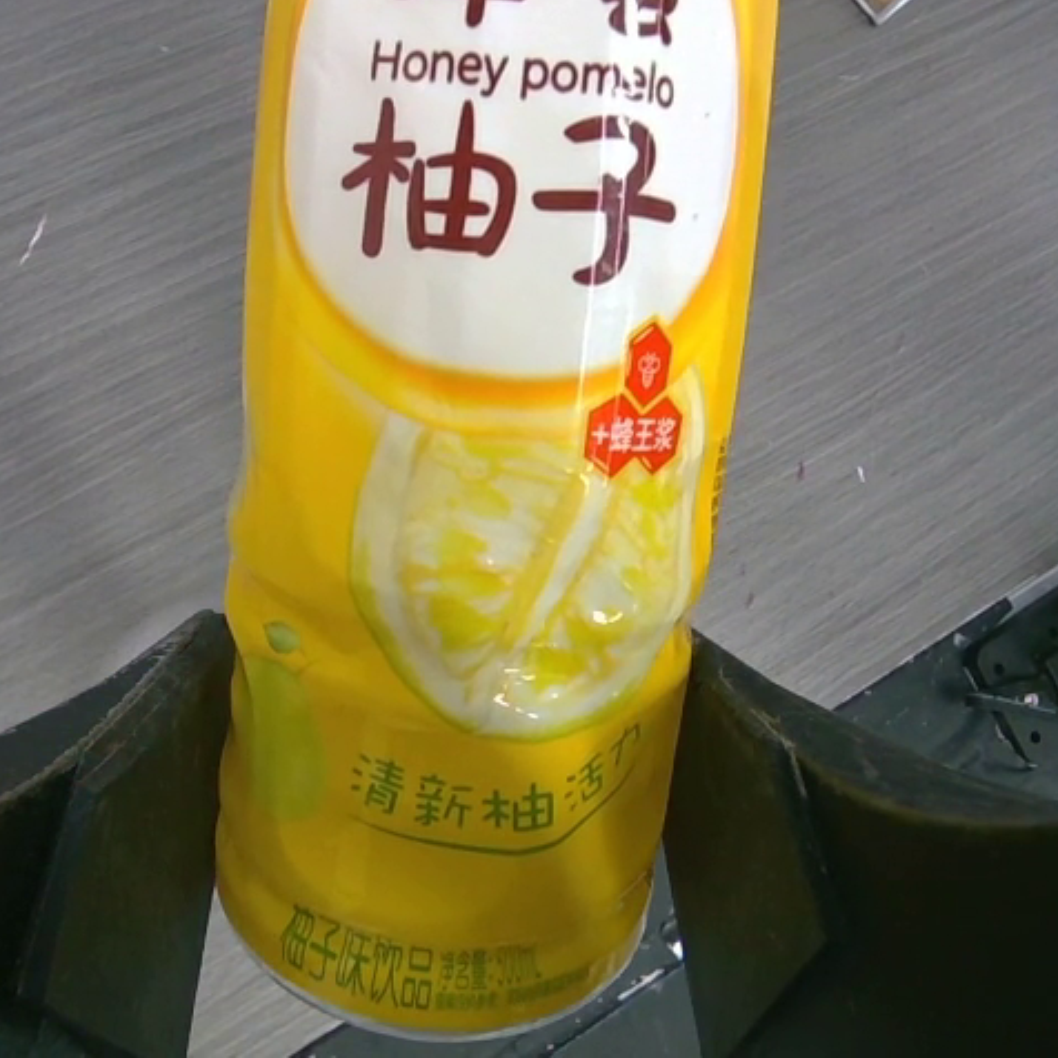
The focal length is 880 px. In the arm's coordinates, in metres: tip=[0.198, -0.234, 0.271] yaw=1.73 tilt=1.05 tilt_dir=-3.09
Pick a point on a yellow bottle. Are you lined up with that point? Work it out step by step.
Yellow bottle: pixel (507, 181)
Going straight down, the gripper lands at: (442, 636)
Gap right in the image: about -0.007 m (measured in the arm's xy plane; from this camera angle, the point appears right of the landing spot)
Gap up in the image: about 0.041 m
Image right, in the arm's axes = (cos(yaw), sin(yaw)) = (cos(1.73), sin(1.73)) = (-0.159, 0.987)
Image up, in the arm's axes = (-sin(yaw), cos(yaw)) = (-0.987, -0.159)
Move = gap right * image right + gap up * image up = -0.007 * (-0.159, 0.987) + 0.041 * (-0.987, -0.159) = (-0.039, -0.013) m
New position = tip + move = (0.198, -0.234) + (-0.039, -0.013) = (0.159, -0.247) m
Distance to move = sqrt((-0.039)^2 + (-0.013)^2) = 0.041 m
Lined up (within 0.02 m)? 0.041 >= 0.02, so no
